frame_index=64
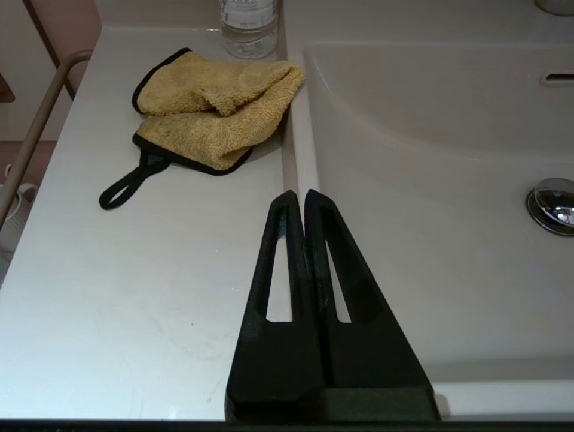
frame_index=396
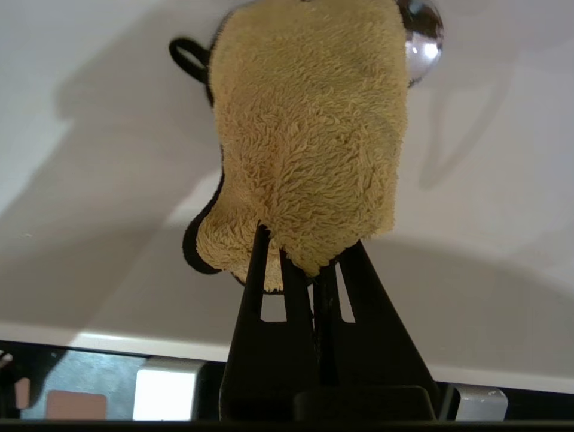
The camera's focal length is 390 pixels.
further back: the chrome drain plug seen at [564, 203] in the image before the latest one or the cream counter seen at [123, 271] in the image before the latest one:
chrome drain plug
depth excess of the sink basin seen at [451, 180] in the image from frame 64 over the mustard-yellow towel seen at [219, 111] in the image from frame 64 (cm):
12.0
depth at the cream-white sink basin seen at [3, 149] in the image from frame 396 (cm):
26.0
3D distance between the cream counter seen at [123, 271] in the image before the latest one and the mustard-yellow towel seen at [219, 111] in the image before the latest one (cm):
15.1
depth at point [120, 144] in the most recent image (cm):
29.6
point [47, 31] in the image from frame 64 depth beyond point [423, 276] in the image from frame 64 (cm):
16.8
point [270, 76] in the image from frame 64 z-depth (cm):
32.2
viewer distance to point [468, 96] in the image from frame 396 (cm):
32.4
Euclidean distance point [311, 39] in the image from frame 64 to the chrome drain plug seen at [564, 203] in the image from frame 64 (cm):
31.3
